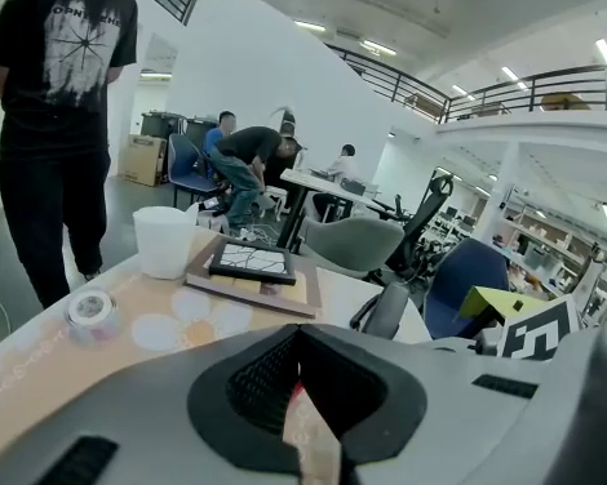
By my estimate, pixel 351,174 is 7.4 ft from the camera.
As the crow flies, pixel 389,89 to pixel 351,174 is 10.9 ft.
Between pixel 275,204 and pixel 389,89, the nearer to the camera turns out to be pixel 275,204.
